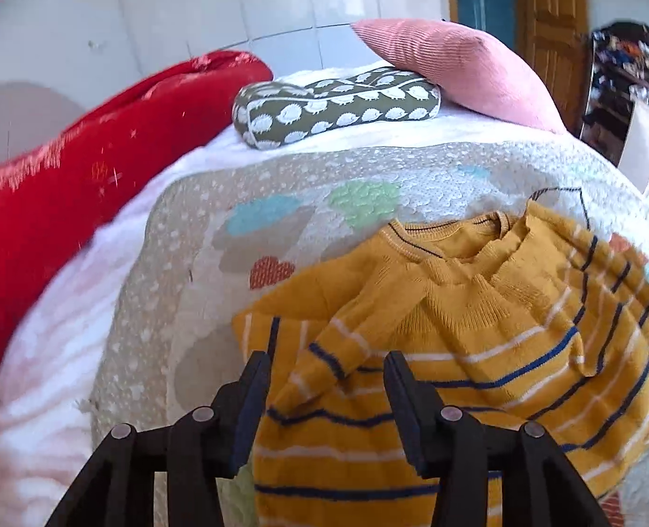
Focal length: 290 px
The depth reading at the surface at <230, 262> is 0.29 m.
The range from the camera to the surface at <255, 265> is 0.28 m.
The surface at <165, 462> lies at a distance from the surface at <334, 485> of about 0.09 m.
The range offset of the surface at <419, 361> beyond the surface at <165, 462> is 0.11 m.
